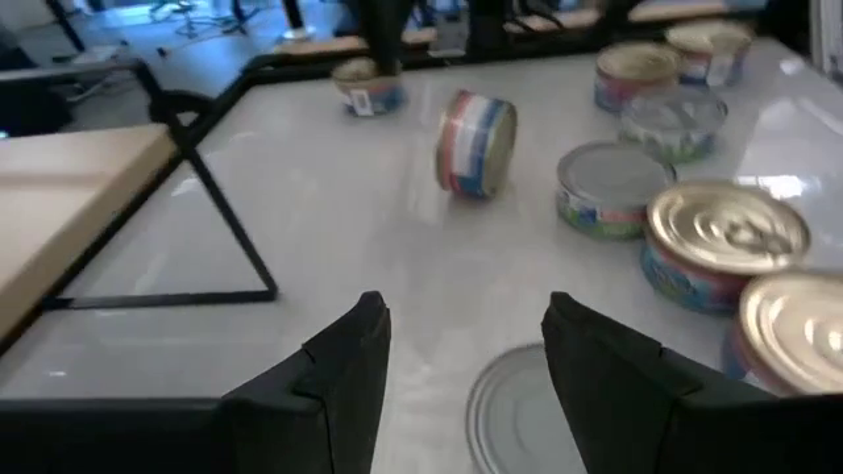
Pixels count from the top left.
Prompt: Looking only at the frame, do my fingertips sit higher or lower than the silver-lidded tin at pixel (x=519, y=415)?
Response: higher

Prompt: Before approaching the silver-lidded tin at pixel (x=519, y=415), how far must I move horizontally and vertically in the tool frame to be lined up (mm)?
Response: right 42 mm and down 119 mm

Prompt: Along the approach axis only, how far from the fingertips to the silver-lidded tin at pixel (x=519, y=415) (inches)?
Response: 3.8 in

